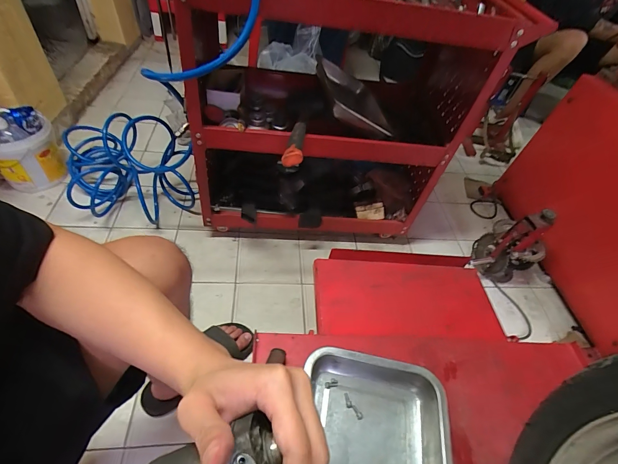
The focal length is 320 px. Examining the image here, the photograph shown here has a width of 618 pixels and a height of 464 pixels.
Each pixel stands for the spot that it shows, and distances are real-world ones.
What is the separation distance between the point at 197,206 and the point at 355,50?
179.3 centimetres

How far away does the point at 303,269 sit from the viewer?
102.9 cm

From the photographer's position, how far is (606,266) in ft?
3.24

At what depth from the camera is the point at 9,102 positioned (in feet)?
3.31

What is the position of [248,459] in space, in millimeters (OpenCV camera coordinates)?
(-36, 134, 191)

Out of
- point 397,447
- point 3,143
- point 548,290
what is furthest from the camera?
point 548,290

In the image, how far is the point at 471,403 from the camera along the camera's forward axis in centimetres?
51.6

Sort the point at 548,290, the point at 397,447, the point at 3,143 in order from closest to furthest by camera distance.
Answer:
the point at 397,447, the point at 3,143, the point at 548,290

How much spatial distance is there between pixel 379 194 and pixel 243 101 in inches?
19.85

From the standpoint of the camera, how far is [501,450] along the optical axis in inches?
18.94

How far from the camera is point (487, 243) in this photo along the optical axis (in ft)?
3.61

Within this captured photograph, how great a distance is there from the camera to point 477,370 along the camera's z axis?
21.53 inches

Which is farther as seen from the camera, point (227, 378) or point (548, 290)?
point (548, 290)

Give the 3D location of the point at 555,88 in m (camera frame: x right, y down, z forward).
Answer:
(1.417, -0.821, 1.855)

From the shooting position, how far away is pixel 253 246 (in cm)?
105.6

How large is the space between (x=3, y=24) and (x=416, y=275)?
1428mm

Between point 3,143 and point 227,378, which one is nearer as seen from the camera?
point 227,378

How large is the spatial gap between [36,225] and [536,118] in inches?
97.57

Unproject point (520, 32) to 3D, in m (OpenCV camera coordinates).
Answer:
(0.409, -0.384, 0.624)

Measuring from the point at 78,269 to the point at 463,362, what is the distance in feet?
1.89

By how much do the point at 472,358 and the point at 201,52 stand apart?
1.20 metres

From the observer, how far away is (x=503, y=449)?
0.48 m

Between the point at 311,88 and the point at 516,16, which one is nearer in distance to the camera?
the point at 516,16
